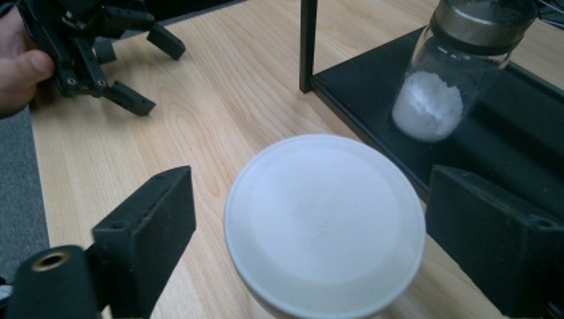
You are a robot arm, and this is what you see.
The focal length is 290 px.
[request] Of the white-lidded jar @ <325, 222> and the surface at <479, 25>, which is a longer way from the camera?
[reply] the surface at <479, 25>
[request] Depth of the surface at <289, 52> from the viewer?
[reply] about 33 centimeters
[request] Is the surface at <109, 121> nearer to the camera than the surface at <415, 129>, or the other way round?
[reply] the surface at <415, 129>
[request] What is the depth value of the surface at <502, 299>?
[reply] about 7 centimeters
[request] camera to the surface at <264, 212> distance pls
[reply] about 8 centimeters
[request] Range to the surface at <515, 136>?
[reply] about 24 centimeters
